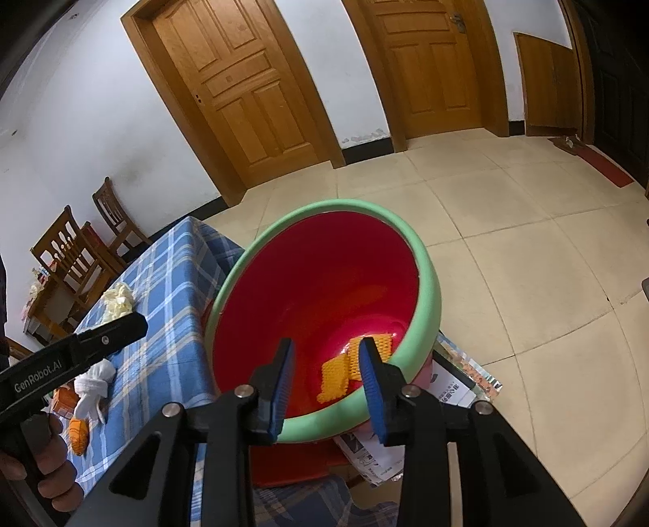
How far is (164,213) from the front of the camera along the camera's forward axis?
6.156 feet

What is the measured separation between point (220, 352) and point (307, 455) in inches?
6.99

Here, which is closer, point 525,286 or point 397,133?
point 525,286

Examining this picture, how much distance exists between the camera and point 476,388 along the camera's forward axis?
30.4 centimetres

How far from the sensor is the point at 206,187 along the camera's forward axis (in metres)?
1.74

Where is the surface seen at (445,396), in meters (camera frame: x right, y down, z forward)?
(0.183, 0.173, 0.315)

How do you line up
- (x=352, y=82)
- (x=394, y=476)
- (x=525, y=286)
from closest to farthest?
1. (x=394, y=476)
2. (x=525, y=286)
3. (x=352, y=82)

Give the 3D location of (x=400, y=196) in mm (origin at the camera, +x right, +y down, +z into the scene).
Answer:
(386, -433, 1172)

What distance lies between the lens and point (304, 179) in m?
1.69

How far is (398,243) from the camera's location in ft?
0.76

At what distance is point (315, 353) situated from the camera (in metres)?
0.43

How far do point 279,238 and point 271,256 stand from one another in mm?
27

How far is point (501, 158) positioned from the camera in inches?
44.36

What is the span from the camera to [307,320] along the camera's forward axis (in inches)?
15.89

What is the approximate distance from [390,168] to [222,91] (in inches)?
53.48

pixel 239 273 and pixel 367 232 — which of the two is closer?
pixel 367 232

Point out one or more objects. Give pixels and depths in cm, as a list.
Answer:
- tiled floor (527, 243): 72.1 cm
- basin (422, 260): 17.8 cm
- printed carton (454, 389): 31.6 cm

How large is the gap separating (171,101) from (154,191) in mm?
838
